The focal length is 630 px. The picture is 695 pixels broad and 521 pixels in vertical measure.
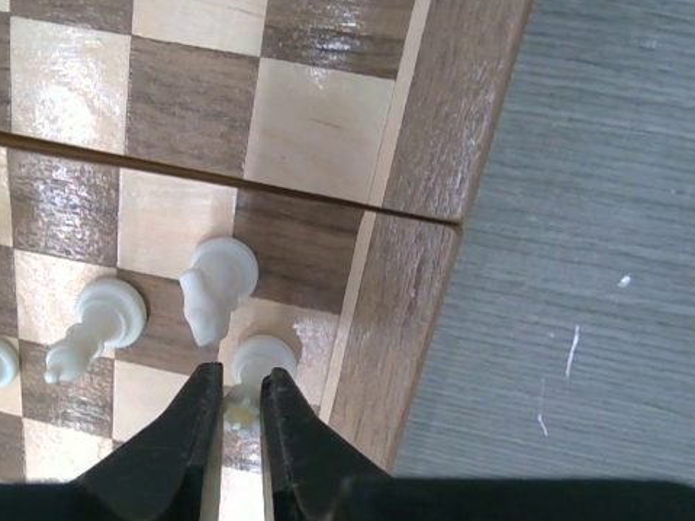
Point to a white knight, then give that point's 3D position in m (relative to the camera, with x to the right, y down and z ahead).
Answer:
[218, 285], at (-0.031, 0.006, 0.148)

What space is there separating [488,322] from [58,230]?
12.5 cm

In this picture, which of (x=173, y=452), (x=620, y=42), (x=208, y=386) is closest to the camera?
(x=173, y=452)

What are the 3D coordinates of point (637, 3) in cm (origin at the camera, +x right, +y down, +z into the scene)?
(6.6, -5.9, 16.0)

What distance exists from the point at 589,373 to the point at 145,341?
5.14 inches

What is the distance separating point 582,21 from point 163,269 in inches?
4.70

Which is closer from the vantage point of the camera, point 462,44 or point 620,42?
point 462,44

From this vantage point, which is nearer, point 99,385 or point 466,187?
point 466,187

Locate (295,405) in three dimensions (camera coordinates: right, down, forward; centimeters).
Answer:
(-0.9, 2.6, 10.9)

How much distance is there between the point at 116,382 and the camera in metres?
0.177

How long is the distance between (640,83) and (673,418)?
99 mm

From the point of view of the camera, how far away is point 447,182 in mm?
150

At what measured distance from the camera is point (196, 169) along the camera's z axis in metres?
0.152

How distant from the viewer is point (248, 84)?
0.144 m

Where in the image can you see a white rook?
(263, 357)

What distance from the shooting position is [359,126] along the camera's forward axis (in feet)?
0.481

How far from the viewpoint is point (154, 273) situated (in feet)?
0.535

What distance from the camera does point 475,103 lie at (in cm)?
14.4

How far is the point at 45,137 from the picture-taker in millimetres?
151
